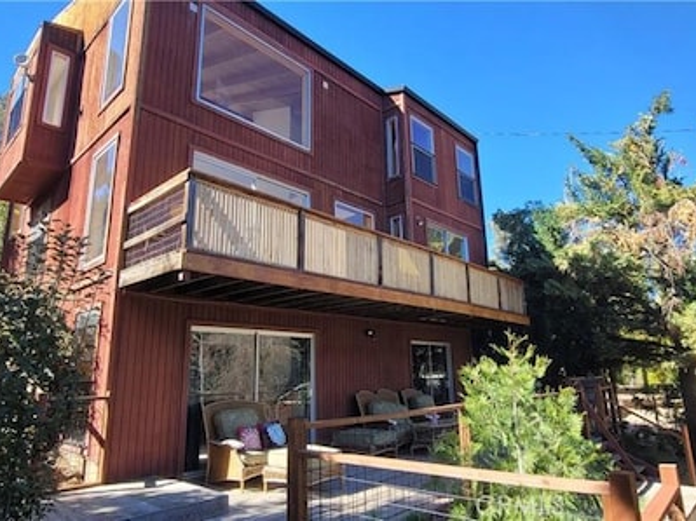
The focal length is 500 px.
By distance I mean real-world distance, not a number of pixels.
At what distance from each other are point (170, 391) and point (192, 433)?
0.72m

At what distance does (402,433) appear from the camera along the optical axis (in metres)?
9.00

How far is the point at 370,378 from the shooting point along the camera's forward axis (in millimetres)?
10526

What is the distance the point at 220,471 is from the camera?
674 centimetres

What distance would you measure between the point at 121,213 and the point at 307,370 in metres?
4.21

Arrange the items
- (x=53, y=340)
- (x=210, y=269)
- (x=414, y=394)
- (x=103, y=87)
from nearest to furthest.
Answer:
1. (x=53, y=340)
2. (x=210, y=269)
3. (x=103, y=87)
4. (x=414, y=394)

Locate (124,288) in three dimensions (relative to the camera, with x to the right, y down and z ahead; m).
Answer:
(-3.08, 0.39, 6.98)

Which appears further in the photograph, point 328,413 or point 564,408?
point 328,413

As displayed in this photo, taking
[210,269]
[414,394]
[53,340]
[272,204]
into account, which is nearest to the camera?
[53,340]

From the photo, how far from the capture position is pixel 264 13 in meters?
10.3

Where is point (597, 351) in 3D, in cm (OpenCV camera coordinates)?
(653, 237, 1308)

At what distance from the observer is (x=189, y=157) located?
8.52 m

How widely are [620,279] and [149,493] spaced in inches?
462

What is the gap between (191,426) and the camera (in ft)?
24.3

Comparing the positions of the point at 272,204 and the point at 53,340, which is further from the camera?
the point at 272,204

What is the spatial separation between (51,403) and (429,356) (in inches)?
366

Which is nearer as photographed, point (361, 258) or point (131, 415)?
point (131, 415)

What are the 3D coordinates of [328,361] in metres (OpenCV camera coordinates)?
(-0.37, 1.94, 9.66)

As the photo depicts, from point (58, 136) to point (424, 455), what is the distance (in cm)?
964

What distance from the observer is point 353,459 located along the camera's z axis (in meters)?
3.47

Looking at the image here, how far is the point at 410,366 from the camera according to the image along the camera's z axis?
11.7m

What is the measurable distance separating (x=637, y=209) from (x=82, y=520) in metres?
14.0

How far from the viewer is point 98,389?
6.74 metres
